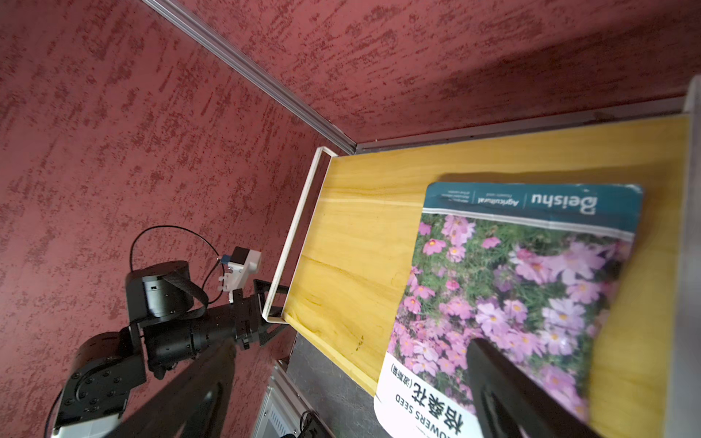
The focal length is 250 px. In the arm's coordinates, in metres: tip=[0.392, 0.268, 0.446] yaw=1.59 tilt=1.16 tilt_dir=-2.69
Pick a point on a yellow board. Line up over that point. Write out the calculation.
Yellow board: at (351, 276)
Spot straight below the gripper: (448, 359)
Error right in the picture ≈ -0.085 m
Error up in the picture ≈ 0.066 m
Picture right, in the arm's axes = (cos(yaw), sin(yaw)) = (cos(1.59), sin(1.59)) = (-0.019, 1.000)
Picture up, in the arm's axes = (-sin(yaw), cos(yaw)) = (-1.000, -0.019)
Move = error right × picture right + error up × picture up = -0.085 × (-0.019, 1.000) + 0.066 × (-1.000, -0.019) = (-0.064, -0.086) m
Goal = tip + move = (0.392, 0.268) + (-0.064, -0.086) = (0.328, 0.182) m
Distance to move = √((-0.064)² + (-0.086)²) = 0.107 m
Lined up before the move (within 0.02 m)? 0.107 ≥ 0.02, so no
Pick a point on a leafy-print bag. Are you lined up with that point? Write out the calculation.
Leafy-print bag: at (522, 251)
Spot straight below the gripper: (448, 359)
Error right in the picture ≈ 0.055 m
Error up in the picture ≈ 0.050 m
Picture right, in the arm's axes = (cos(yaw), sin(yaw)) = (cos(1.59), sin(1.59)) = (-0.019, 1.000)
Picture up, in the arm's axes = (-sin(yaw), cos(yaw)) = (-1.000, -0.019)
Move = error right × picture right + error up × picture up = 0.055 × (-0.019, 1.000) + 0.050 × (-1.000, -0.019) = (-0.051, 0.054) m
Goal = tip + move = (0.392, 0.268) + (-0.051, 0.054) = (0.341, 0.322) m
Distance to move = √((-0.051)² + 0.054²) = 0.074 m
Lined up (within 0.02 m)? 0.074 ≥ 0.02, so no
